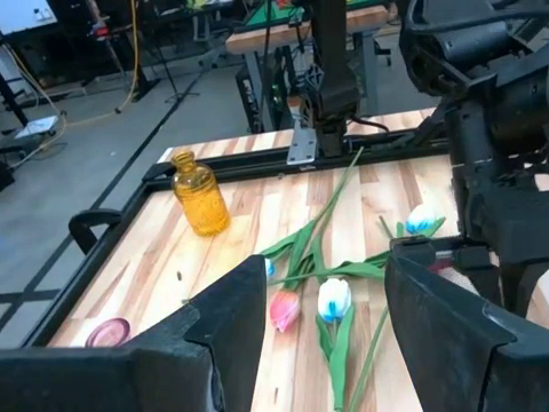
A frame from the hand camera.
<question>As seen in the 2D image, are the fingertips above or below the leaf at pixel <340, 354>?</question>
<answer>The fingertips appear above the leaf at pixel <340, 354> in the 2D image.</answer>
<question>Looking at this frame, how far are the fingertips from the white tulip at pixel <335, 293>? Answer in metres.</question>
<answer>0.298 metres away.</answer>
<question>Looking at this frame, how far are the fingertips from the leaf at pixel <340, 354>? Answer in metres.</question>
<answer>0.276 metres away.</answer>
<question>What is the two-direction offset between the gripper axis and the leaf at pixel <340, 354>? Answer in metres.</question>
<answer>You'd move 0.035 metres right and 0.197 metres down.</answer>
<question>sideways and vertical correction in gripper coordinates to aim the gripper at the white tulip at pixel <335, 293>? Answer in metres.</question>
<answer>Go 0.036 metres right and 0.164 metres down.</answer>
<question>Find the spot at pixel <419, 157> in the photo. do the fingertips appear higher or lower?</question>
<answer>In the photo, the fingertips appear lower than the spot at pixel <419, 157>.</answer>
